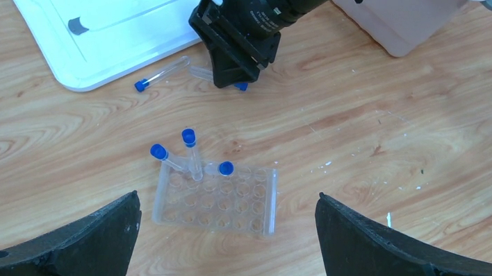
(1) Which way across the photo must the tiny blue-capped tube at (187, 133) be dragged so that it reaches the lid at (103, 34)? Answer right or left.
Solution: Left.
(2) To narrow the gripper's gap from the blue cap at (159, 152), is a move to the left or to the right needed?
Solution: Left.
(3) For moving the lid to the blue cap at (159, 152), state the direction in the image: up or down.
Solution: Down.
